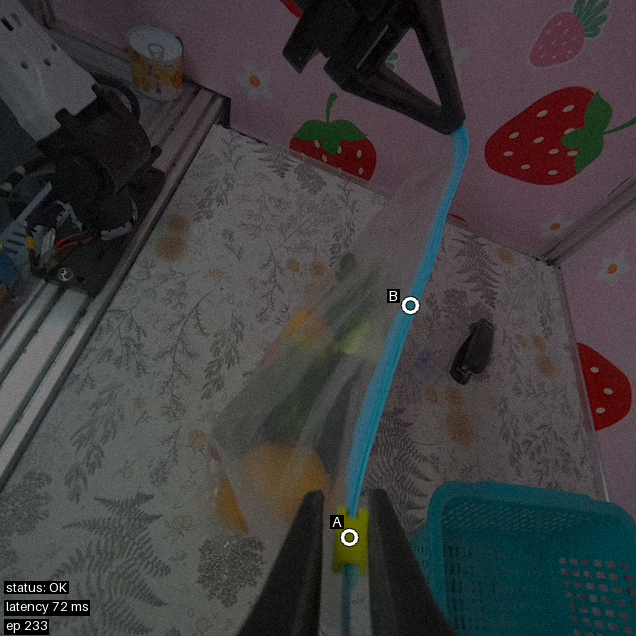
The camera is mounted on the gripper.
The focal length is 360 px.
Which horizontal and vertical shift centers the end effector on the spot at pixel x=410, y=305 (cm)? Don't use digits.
two centimetres right, three centimetres up
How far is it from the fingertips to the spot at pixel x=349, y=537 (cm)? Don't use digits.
one centimetre
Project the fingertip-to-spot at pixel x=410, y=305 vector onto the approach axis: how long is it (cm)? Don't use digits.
five centimetres
